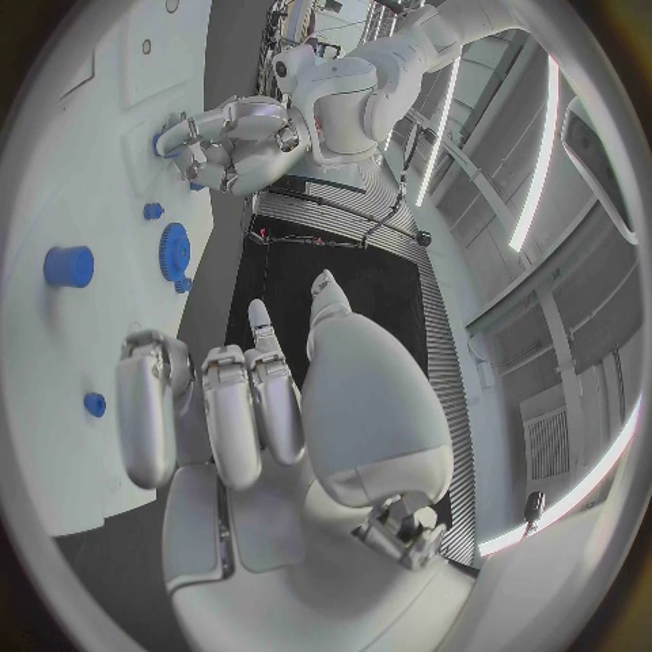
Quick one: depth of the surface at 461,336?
1.54m.
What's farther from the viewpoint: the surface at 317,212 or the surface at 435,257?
The surface at 435,257.
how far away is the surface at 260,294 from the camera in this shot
0.90m.
